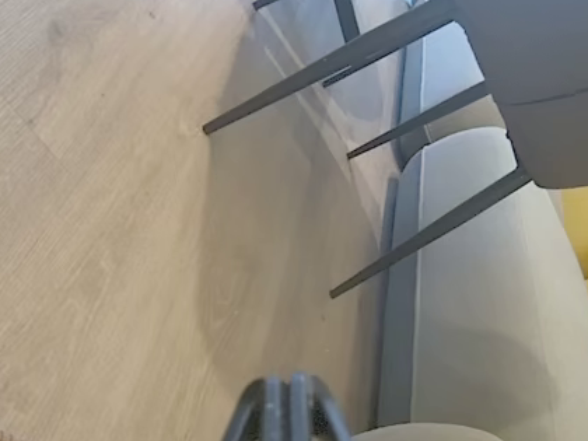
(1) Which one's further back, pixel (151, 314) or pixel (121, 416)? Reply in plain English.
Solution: Pixel (151, 314) is farther.
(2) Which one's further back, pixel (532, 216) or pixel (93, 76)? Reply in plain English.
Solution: Pixel (532, 216) is farther.
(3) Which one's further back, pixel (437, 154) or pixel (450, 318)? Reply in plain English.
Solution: Pixel (437, 154) is farther.
